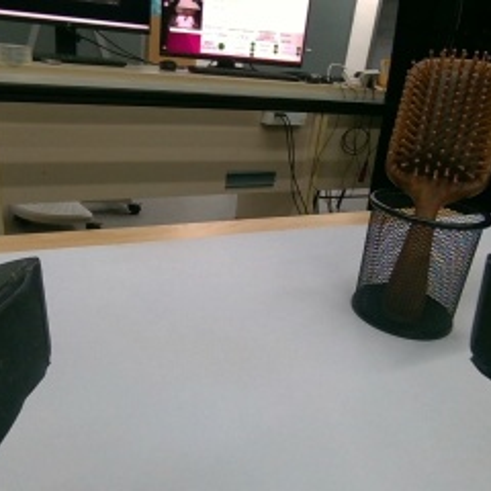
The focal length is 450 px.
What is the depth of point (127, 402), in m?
0.260
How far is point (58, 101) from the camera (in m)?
1.033
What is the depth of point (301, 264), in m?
0.458
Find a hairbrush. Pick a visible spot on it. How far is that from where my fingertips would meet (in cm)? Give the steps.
Where the fingertips would meet: pixel (251, 275), depth: about 11.4 cm
Hairbrush: pixel (447, 138), depth: about 35.4 cm
Forward = object depth - fingertip depth = 35.4 - 11.4 = 24.0 cm
Right of the fingertips: about 17.7 cm
Down from the fingertips: about -9.4 cm
Distance = sqrt(forward^2 + right^2 + down^2) = sqrt(24.0^2 + 17.7^2 + (-9.4)^2) = 31.3 cm
